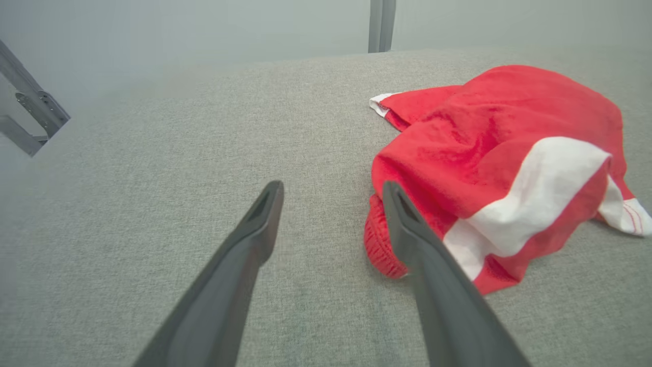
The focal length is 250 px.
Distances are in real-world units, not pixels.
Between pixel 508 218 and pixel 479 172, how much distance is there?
0.117ft

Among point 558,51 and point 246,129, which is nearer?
point 246,129

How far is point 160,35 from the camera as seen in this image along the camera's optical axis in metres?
0.569

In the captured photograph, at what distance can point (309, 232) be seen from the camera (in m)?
0.187

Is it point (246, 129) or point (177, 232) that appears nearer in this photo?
point (177, 232)

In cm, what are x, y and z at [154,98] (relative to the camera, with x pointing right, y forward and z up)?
(-22.5, 32.4, 10.3)

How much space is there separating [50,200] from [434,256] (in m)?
0.325

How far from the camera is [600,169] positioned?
12.1cm

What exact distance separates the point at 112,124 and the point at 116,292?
221 mm

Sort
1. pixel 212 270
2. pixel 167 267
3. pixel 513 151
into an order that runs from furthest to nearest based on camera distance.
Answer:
pixel 167 267 > pixel 513 151 > pixel 212 270

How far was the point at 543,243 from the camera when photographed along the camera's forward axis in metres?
0.133

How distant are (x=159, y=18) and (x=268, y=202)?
0.674 metres

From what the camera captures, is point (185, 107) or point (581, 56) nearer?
point (185, 107)

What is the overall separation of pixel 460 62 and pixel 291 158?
289 millimetres

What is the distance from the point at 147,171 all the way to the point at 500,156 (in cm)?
29.1

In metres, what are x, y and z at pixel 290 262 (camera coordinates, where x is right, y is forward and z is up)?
(-0.024, 0.175, -0.061)

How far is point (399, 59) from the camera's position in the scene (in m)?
0.361

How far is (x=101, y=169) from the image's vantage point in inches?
9.51

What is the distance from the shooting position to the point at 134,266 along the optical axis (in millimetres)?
177

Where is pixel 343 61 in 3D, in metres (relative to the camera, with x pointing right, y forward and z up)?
(0.028, 0.362, 0.167)

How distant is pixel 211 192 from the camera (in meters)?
0.214

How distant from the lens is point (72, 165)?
0.250 metres

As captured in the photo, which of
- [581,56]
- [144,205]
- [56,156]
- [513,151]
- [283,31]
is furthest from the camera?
[283,31]
